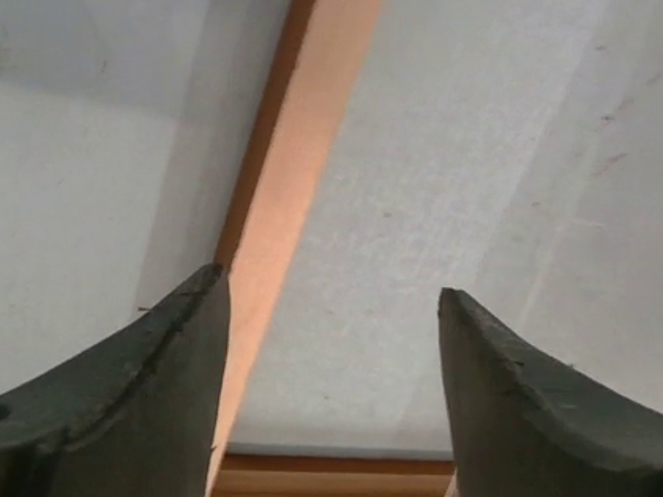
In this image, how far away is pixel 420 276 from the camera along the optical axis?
21.9 centimetres

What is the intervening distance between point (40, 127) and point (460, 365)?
114 millimetres

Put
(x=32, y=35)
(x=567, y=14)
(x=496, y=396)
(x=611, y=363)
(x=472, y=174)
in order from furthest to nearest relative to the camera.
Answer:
1. (x=611, y=363)
2. (x=472, y=174)
3. (x=567, y=14)
4. (x=32, y=35)
5. (x=496, y=396)

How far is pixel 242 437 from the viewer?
0.24m

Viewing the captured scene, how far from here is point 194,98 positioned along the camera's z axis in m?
0.17

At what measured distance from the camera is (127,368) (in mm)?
96

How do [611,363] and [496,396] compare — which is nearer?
[496,396]

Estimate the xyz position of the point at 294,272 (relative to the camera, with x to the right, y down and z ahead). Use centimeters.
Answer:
(-1.1, 0.7, 20.6)

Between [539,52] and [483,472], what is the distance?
12.5 centimetres

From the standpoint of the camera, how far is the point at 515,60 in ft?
0.61

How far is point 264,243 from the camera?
7.22 inches

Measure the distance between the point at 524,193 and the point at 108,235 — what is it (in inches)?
4.92

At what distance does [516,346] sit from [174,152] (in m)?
0.11

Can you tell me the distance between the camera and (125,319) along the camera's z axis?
0.652 ft

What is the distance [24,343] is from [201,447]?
0.09 meters

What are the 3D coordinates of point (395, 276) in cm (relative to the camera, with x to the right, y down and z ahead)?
(2.0, 0.9, 21.7)

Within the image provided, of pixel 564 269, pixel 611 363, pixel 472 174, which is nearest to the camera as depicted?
pixel 472 174

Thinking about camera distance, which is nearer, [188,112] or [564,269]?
[188,112]

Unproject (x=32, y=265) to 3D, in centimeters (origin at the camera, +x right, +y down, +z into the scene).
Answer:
(-8.0, 0.5, 18.2)

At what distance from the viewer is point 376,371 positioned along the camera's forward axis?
23.7cm

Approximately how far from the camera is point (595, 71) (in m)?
0.20

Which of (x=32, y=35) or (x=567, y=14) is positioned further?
(x=567, y=14)

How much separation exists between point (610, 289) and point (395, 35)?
13.0 cm
